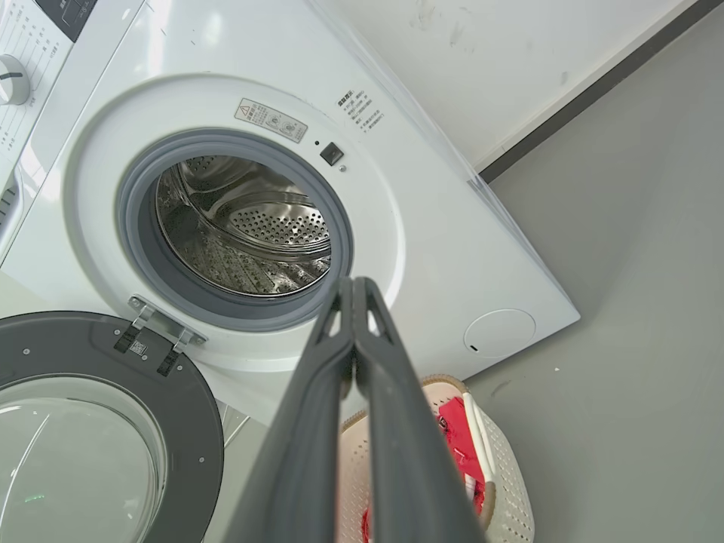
Q1. Which sits closer to the camera, the control dial or the point at (x=271, y=306), in this frame?
A1. the control dial

Q2. Q: distance between the point at (x=584, y=90) and the point at (x=490, y=302) in centimeters? Roughly is fine.
A2. ~71cm

